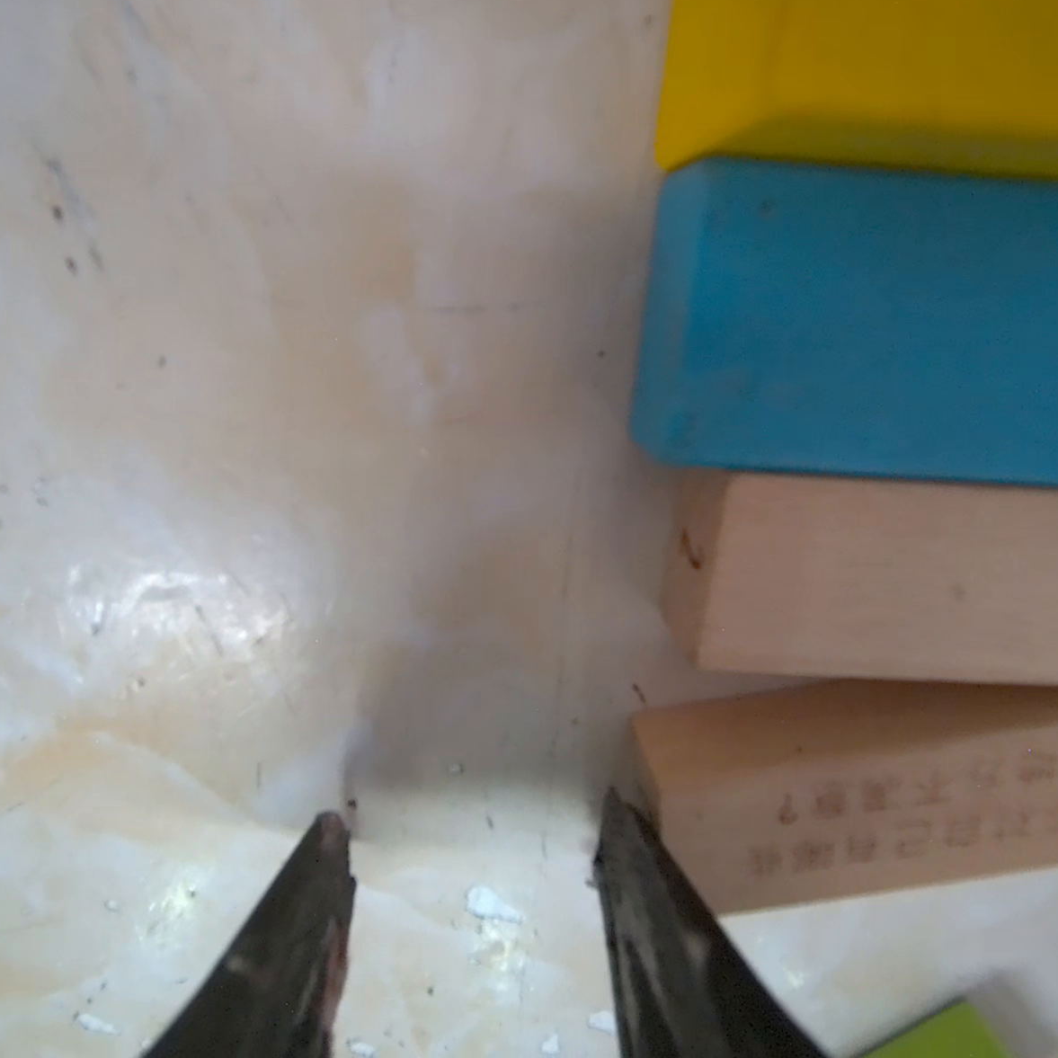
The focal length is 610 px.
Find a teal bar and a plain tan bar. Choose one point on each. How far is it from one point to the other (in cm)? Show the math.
Teal bar: pixel (995, 324), depth ≈ 6.3 cm
Plain tan bar: pixel (986, 578), depth ≈ 7.4 cm
Offset across the image ≈ 2.7 cm
Depth offset = 7.4 − 6.3 = 1.1 cm
Straight-line distance = √(offset across the image² + depth offset²) = √(2.7² + 1.1²) = 2.9 cm
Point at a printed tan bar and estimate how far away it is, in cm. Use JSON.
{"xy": [920, 800], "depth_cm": 8.4}
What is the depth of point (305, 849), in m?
0.08
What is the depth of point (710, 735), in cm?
8.7
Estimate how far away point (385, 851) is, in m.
0.10
